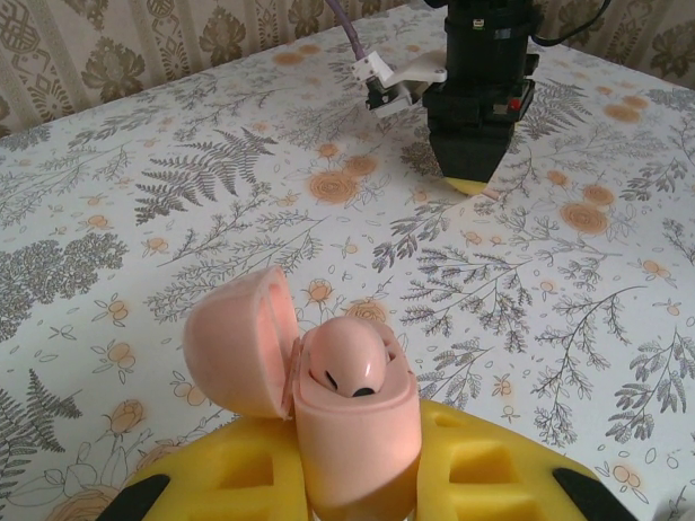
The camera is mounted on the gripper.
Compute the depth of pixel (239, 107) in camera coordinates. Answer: Approx. 18.9 inches
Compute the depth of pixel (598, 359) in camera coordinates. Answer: Approx. 11.1 inches
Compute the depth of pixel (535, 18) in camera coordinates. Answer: Approx. 11.5 inches
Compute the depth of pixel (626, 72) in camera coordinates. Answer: Approx. 22.8 inches
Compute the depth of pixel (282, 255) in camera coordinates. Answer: Approx. 13.2 inches
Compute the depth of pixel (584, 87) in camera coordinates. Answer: Approx. 21.5 inches
